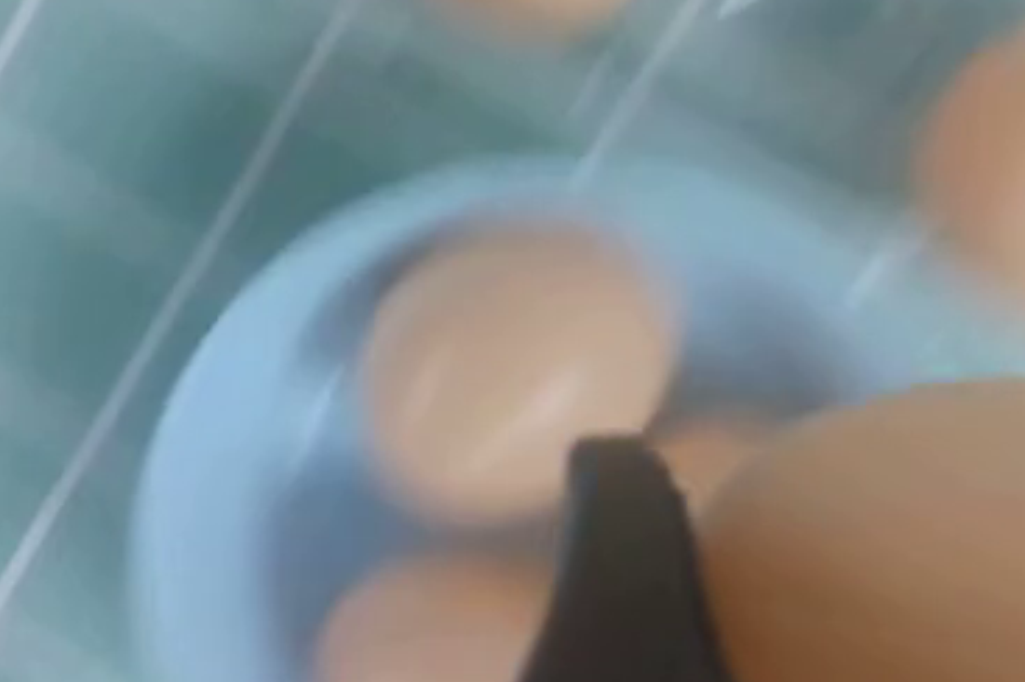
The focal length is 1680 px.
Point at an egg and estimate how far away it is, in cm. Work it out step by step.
Location: (526, 339)
Edge pixels: (381, 476), (630, 256)
Span in the image = √((630 − 381)² + (476 − 256)²) = 332 px
Real span ≈ 4.9 cm
Depth = focal length × real span / span in the image = 1680 × 4.9 / 332 = 24.8 cm
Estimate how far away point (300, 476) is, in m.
0.281
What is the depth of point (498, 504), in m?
0.245
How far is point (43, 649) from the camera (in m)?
0.294
